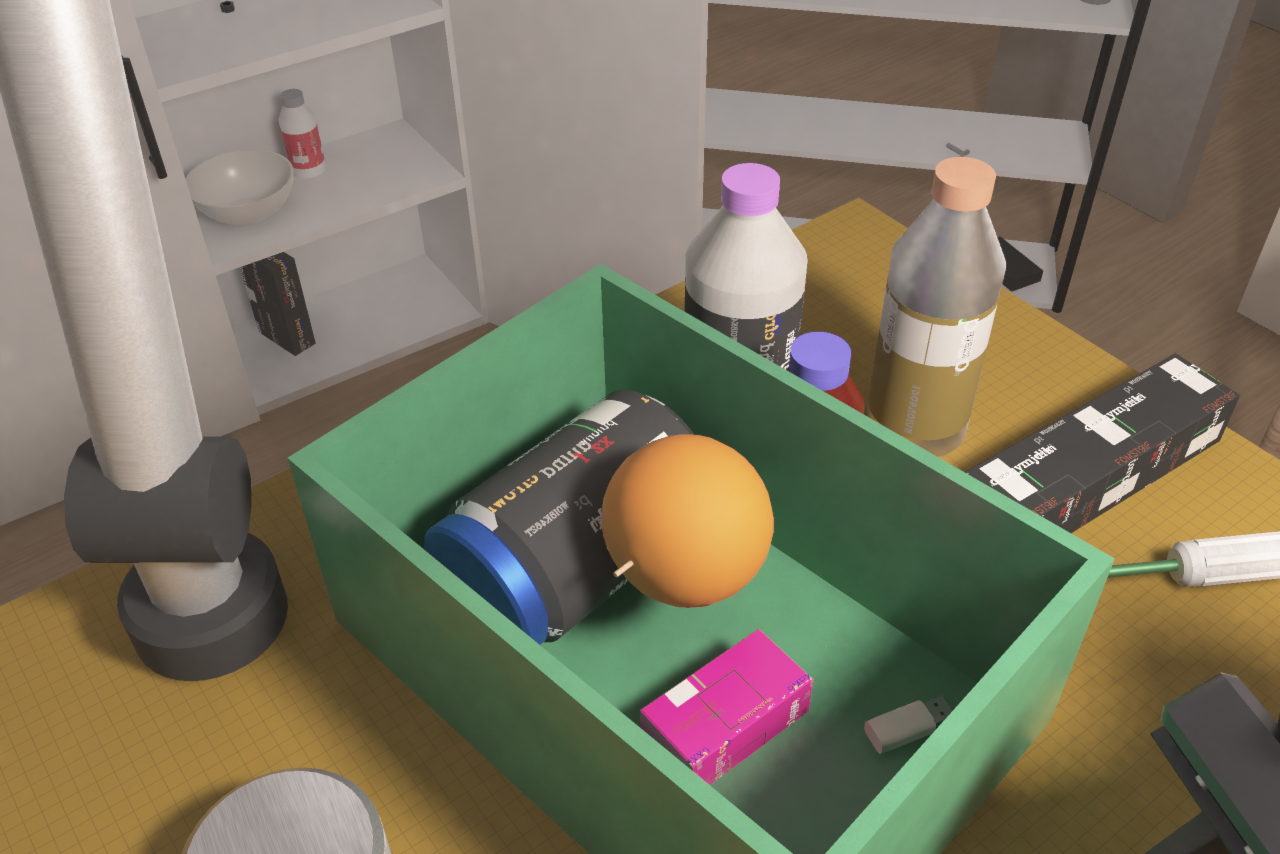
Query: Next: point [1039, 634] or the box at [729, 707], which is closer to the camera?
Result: point [1039, 634]
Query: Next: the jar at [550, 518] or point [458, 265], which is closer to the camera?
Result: the jar at [550, 518]
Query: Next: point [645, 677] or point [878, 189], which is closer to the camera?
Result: point [645, 677]
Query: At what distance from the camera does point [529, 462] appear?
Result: 0.601 m
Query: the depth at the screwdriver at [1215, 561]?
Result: 0.629 m
